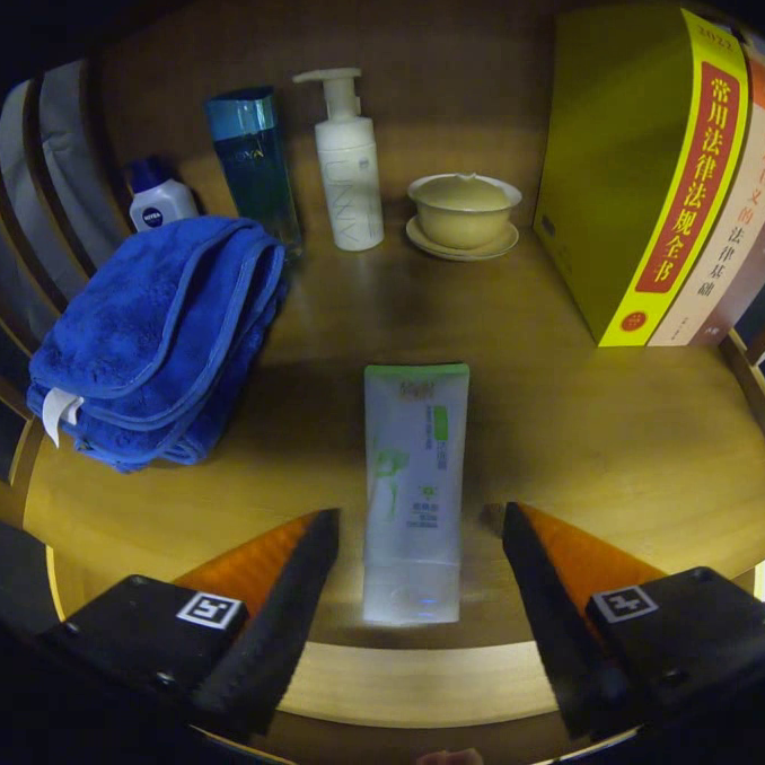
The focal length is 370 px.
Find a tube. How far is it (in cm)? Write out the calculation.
Location: (416, 483)
Opposite edges: (367, 494), (462, 495)
Span in the image = sqrt((462 - 367)^2 + (495 - 494)^2) = 95 px
Real span ≈ 4.1 cm
Distance = focal length * real span / span in the image = 370 * 4.1 / 95 = 16.0 cm
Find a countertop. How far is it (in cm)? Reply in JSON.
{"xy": [614, 425], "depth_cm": 18.5}
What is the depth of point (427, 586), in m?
0.12
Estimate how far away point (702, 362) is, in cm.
21.2
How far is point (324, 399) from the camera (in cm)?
20.1
